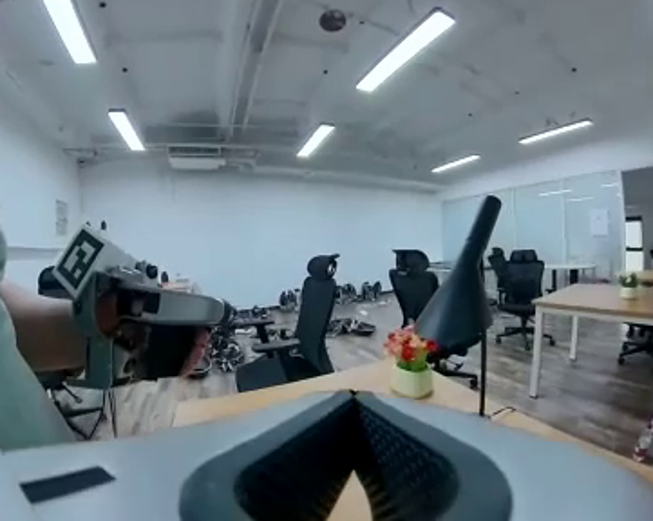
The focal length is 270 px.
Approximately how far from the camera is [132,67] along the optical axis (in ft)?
8.520

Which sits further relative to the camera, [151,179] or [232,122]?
[151,179]

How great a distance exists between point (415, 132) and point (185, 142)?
4.616 m

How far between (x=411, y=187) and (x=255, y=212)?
4.022 metres

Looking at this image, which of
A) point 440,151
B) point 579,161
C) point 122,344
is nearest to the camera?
point 122,344

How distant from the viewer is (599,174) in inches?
129.99

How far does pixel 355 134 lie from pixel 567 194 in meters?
4.495

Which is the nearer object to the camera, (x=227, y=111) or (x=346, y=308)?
(x=227, y=111)

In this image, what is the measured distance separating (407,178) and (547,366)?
5.432m

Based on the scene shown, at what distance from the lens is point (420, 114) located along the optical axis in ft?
15.415

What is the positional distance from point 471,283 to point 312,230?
554.9cm

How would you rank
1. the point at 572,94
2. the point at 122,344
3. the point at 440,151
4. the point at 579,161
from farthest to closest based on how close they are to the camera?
the point at 440,151 → the point at 579,161 → the point at 572,94 → the point at 122,344

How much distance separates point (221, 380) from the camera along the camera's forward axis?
8.606 ft

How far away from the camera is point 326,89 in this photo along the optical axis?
388.7 centimetres

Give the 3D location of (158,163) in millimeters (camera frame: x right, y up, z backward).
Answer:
(-3301, 1864, -4824)

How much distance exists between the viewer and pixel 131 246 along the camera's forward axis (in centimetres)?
462.3

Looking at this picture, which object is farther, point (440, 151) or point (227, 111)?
point (440, 151)

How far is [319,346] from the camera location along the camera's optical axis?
154.1 cm

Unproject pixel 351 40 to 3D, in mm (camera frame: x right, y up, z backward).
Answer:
(244, 2655, -2775)

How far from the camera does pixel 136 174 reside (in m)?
4.674

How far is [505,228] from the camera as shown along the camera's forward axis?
5110mm

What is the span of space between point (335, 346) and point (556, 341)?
8.855ft

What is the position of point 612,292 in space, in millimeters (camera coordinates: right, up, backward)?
(2250, -253, -1491)
